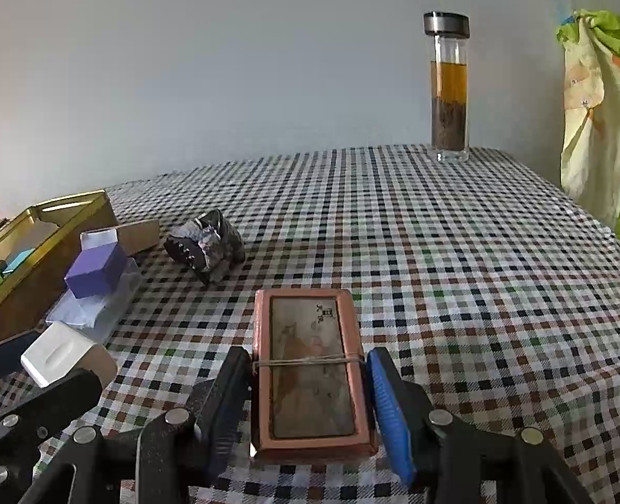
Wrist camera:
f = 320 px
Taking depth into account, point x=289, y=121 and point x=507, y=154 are 35.8 cm apart.
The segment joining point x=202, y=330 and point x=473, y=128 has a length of 49.3 cm.
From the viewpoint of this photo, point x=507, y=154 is 44.2 cm away.
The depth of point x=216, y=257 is 21.4 cm.
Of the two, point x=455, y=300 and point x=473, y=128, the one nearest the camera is point x=455, y=300.
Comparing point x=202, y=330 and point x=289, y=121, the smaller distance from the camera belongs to point x=202, y=330.
